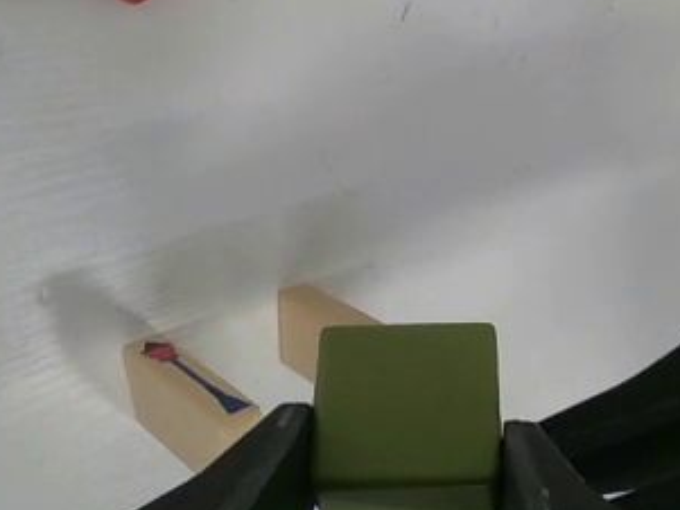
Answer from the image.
the depth at pixel column 179, row 102? (in m) No need to be exact. Reply in plain English.
Answer:
The depth of pixel column 179, row 102 is 0.28 m.
So how far away from us is pixel column 111, row 84 in this picture? (in m) No need to be exact. Reply in plain English.
Answer:
The z-distance from the camera to pixel column 111, row 84 is 0.26 m.
Please compare pixel column 468, row 48 and pixel column 667, row 14 and say which is nearer to the camera. Reply in plain English.
Answer:
From the camera's viewpoint, the closer of pixel column 468, row 48 and pixel column 667, row 14 is pixel column 468, row 48.
How far into the scene is pixel column 448, row 274, counting from the camera? (in m) No need to be exact. Reply in plain English.
Answer:
The distance from the camera to pixel column 448, row 274 is 0.37 m.
In this picture, how far from the camera is pixel column 590, row 41? (in m) No need to be exact. Reply in plain English.
Answer:
Pixel column 590, row 41 has a depth from the camera of 0.39 m.
How far is pixel column 667, row 14 away from pixel column 448, row 274? (in m) No need to be exact. Reply in plain English.
Answer:
Measured in 3D, the distance from pixel column 667, row 14 to pixel column 448, row 274 is 0.17 m.
what depth is pixel column 141, row 127 at
(in m) No need to be exact. Reply in plain English.
Answer:
Measured from the camera, pixel column 141, row 127 is 0.27 m away.
